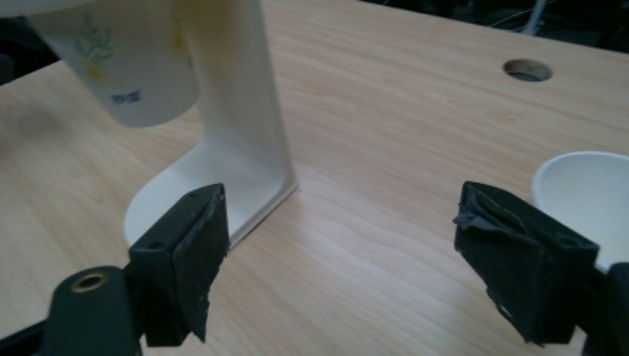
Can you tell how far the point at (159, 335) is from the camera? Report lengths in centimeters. 6.9 centimeters.
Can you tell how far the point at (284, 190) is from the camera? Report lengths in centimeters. 25.5 centimeters.
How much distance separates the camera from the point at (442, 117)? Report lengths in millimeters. 313 millimeters.
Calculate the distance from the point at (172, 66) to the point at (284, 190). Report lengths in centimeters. 11.8 centimeters.
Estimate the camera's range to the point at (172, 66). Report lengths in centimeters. 18.2 centimeters.
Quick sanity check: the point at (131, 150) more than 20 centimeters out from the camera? Yes.
